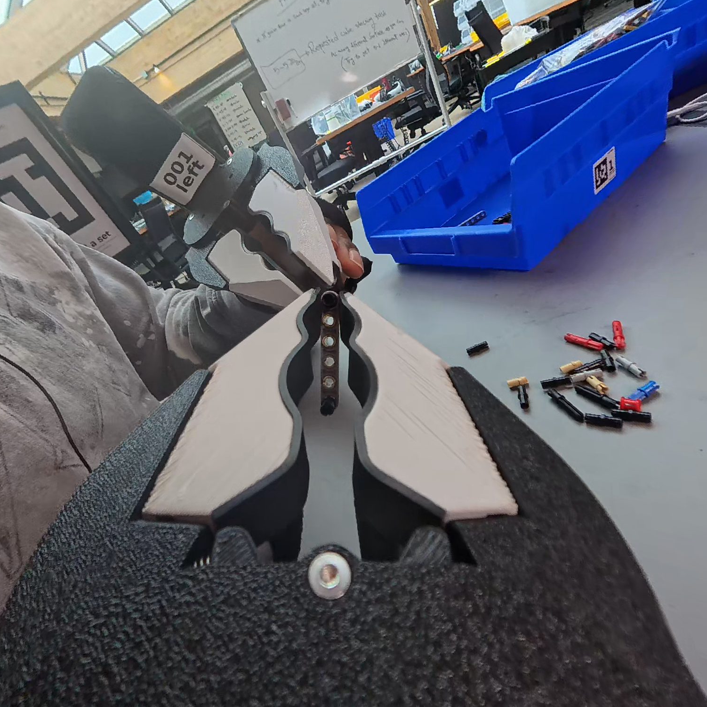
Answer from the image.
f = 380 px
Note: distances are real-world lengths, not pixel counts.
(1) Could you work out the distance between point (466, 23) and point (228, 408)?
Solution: 5859 millimetres
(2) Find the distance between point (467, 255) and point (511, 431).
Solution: 315 millimetres
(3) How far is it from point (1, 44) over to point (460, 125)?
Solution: 6099 millimetres
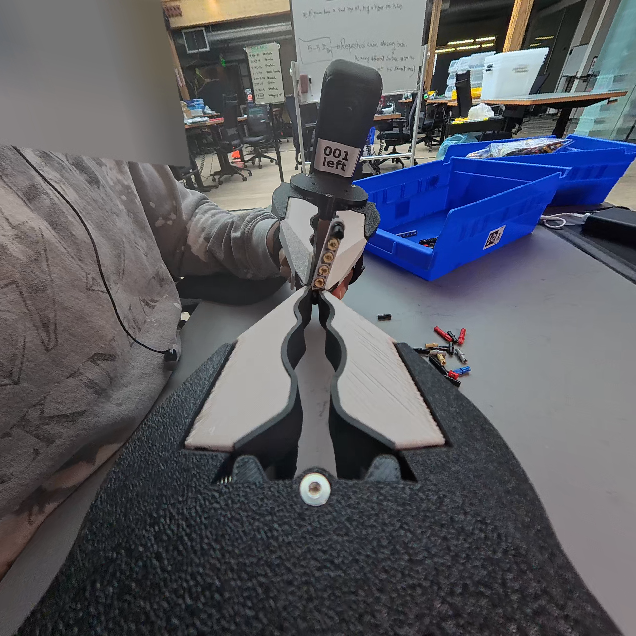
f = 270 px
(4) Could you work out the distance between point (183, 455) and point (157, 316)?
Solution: 284 millimetres
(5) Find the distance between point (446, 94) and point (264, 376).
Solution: 6004 millimetres
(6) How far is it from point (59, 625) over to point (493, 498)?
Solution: 75 millimetres
